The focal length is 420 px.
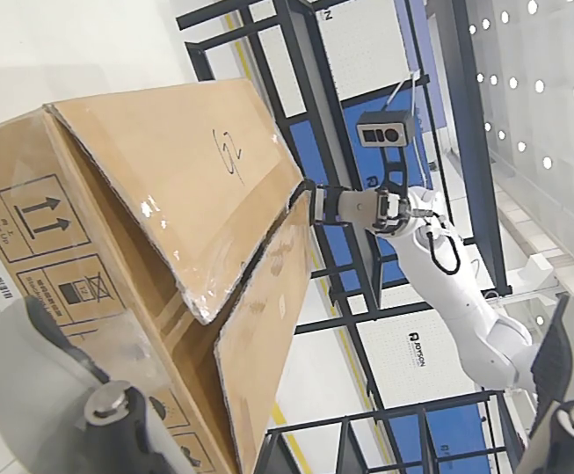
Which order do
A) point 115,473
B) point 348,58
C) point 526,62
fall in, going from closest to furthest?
point 115,473
point 348,58
point 526,62

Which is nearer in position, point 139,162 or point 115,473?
point 115,473

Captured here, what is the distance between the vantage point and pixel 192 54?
1282mm

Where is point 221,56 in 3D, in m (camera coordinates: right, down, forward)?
(-0.395, -1.115, 2.812)

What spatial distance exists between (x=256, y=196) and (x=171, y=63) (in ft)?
1.433

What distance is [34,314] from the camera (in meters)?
0.092

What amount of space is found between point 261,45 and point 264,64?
5.57 inches

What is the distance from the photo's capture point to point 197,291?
0.220 meters

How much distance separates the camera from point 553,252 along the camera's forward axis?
564.7 centimetres

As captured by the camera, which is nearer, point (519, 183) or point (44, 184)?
point (44, 184)

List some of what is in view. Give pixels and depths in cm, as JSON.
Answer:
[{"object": "box", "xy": [107, 188], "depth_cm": 20.7}]

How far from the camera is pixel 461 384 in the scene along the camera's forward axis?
360.0cm

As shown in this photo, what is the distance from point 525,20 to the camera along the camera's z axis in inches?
213.41

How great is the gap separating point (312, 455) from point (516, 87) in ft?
18.527

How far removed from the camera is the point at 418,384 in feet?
12.170

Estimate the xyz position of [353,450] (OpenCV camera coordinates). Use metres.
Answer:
(0.284, 0.938, 1.744)

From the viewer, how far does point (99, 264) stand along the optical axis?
204mm

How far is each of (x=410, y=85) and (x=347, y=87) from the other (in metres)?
0.431
